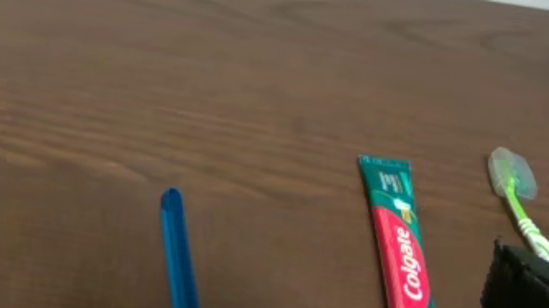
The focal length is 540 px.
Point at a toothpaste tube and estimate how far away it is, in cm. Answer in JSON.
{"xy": [387, 172], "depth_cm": 34.0}
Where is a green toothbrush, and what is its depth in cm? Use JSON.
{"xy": [515, 185], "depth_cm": 34.7}
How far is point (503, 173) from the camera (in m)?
0.353
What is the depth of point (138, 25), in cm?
46.4
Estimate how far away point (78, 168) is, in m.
0.323
